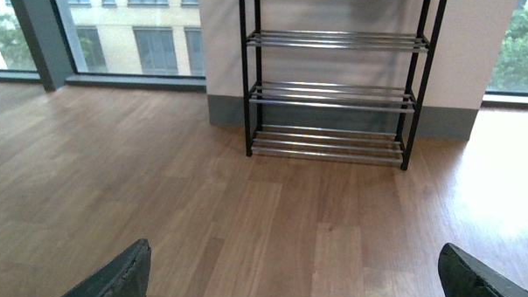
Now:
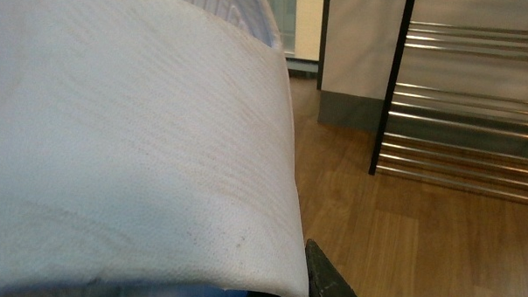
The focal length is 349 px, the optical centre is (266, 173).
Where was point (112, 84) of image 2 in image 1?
out of view
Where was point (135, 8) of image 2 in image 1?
out of view
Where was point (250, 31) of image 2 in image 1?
out of view
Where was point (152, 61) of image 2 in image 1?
out of view
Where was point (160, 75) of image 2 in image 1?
out of view
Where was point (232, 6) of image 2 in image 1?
out of view
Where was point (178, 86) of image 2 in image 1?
out of view
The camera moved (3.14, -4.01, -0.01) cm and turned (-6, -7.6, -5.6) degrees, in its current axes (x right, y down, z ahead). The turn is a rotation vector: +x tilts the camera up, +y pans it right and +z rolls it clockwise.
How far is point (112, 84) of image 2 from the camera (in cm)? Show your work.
Same point in image 1: out of view, so can't triangulate
Depth ≈ 6.9 cm
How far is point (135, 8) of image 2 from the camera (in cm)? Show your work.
Same point in image 1: out of view, so can't triangulate
Depth ≈ 7.5 cm
